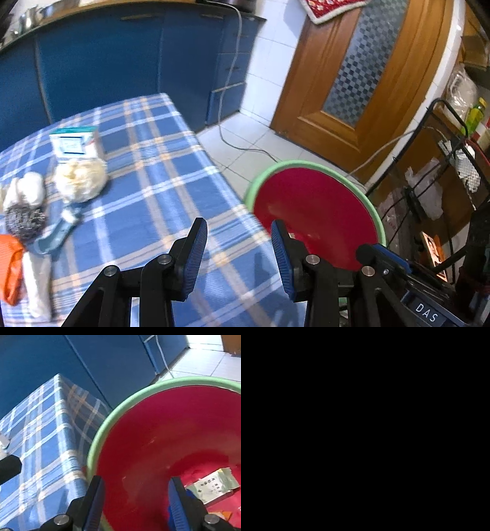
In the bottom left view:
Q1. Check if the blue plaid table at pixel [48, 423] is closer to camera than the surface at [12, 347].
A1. Yes.

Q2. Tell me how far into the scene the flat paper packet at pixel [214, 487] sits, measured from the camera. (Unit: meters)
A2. I'd estimate 0.36 meters.

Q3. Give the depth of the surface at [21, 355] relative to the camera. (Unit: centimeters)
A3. I'd say 68 centimeters.

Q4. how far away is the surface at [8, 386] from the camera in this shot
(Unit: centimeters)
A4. The depth is 69 centimeters.

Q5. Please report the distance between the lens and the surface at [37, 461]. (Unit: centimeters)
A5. Depth: 27 centimeters.

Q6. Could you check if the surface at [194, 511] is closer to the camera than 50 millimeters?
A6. No.

